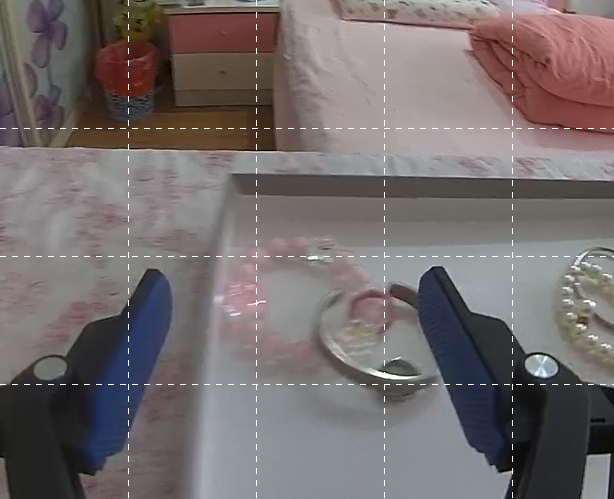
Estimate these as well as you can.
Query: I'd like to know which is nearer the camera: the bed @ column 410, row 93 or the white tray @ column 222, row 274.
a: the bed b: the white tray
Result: b: the white tray
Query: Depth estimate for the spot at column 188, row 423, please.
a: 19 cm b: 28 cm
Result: a: 19 cm
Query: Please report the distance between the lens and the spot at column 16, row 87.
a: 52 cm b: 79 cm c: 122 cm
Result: c: 122 cm
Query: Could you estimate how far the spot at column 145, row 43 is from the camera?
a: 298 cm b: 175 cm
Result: b: 175 cm
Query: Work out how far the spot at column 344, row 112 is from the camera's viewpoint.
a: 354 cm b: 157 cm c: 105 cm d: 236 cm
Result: c: 105 cm
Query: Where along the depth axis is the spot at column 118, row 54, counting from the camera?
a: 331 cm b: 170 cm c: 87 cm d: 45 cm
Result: b: 170 cm
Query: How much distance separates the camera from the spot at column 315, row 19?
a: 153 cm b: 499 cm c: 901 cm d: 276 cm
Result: a: 153 cm
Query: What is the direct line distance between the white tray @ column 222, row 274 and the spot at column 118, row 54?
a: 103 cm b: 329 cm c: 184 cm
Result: c: 184 cm
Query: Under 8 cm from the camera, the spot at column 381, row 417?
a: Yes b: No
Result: b: No
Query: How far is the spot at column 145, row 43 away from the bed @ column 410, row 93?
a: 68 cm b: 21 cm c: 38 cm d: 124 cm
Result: d: 124 cm
